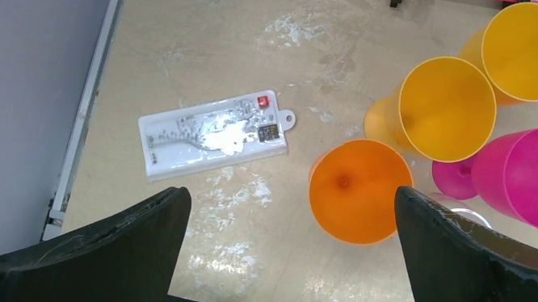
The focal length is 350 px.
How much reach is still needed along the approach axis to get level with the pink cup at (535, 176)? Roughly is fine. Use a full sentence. The forward offset of the pink cup at (535, 176) from the gripper's fingertips along the gripper's pointing direction is 117 mm.
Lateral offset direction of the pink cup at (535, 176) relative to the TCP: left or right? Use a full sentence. In the photo, the pink cup at (535, 176) is found to the right of the gripper.
